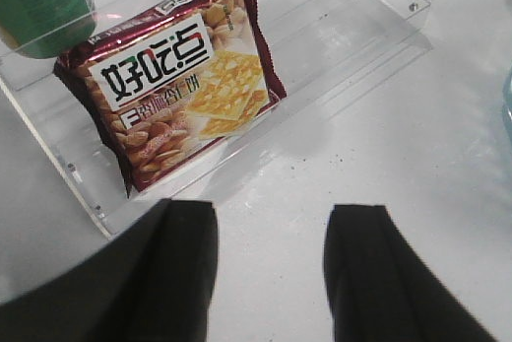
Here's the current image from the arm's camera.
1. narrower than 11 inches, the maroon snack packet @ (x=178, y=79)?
Yes.
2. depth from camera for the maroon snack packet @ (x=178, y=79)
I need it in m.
The maroon snack packet @ (x=178, y=79) sits about 0.330 metres away.
